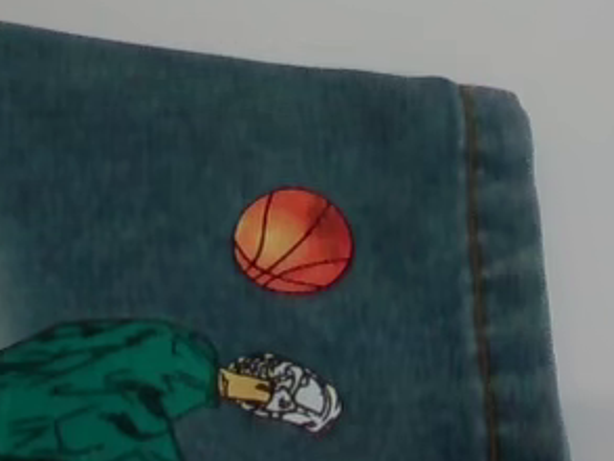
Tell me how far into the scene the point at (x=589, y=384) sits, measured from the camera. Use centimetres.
approximately 27.9 cm
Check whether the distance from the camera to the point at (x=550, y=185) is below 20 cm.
no
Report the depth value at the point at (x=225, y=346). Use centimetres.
approximately 27.4 cm
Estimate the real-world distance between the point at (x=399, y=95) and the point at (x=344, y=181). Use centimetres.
approximately 2.7 cm
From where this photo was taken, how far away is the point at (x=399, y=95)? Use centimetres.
approximately 30.6 cm
